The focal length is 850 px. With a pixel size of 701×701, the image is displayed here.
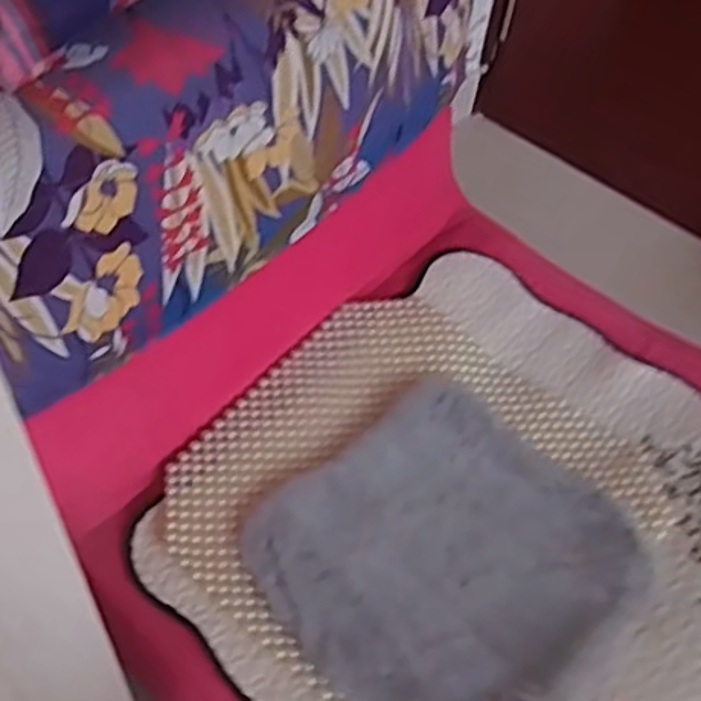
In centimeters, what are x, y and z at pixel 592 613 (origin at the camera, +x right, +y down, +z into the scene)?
(22.7, 25.2, 86.7)

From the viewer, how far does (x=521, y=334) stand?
3.582 ft

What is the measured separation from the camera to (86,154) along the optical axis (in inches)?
26.45

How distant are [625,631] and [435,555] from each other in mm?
185

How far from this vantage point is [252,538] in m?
0.876

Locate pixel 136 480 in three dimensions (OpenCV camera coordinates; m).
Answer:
(-0.233, 0.141, 0.902)

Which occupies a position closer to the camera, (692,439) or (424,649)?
(424,649)

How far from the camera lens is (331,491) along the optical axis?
2.967ft

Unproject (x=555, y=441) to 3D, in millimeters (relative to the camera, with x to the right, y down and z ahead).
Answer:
(228, 102, 1015)

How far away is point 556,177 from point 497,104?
0.640 feet

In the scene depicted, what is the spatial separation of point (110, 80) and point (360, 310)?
0.466 m

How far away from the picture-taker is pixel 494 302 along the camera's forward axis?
43.77 inches

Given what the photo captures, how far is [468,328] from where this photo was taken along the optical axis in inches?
42.57

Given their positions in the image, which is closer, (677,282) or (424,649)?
(424,649)

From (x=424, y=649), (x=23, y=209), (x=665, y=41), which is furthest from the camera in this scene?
(x=665, y=41)

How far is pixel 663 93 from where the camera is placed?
1587mm

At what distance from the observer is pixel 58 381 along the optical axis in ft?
2.476

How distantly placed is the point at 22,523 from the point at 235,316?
1.666 feet

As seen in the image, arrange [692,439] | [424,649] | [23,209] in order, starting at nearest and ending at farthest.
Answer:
[23,209] < [424,649] < [692,439]

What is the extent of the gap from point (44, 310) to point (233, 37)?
0.988ft

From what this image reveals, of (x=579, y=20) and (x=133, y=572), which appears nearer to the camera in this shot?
(x=133, y=572)

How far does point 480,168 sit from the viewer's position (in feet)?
6.201

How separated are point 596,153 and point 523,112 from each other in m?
0.171
